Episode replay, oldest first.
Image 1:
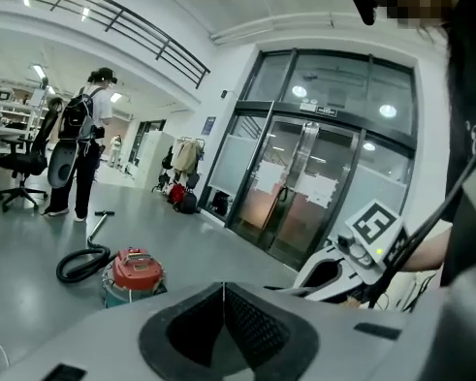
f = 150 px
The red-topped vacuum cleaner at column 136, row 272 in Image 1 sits 0.48 m from the camera.
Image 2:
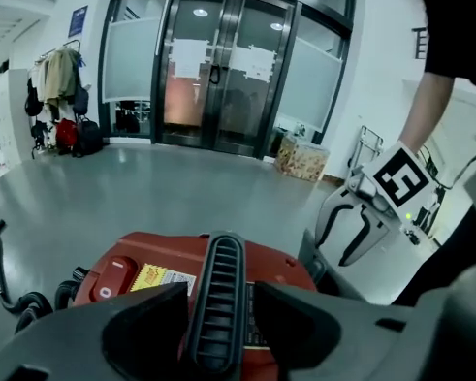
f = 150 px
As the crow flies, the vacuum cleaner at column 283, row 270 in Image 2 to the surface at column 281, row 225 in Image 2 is 0.90 m.
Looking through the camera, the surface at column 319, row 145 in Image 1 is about 2.31 m away.
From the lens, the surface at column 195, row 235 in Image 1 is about 2.09 m away.
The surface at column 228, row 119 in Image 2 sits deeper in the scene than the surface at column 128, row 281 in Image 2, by 1.96 m.
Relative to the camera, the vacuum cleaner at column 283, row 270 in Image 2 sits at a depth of 0.15 m.
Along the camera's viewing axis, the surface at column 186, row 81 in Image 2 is 1.71 m out.
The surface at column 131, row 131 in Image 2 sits 1.93 m from the camera.
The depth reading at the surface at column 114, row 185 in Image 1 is 2.64 m.
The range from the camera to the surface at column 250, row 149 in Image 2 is 2.31 m.
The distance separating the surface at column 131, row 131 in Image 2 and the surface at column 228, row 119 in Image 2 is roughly 1.54 m.
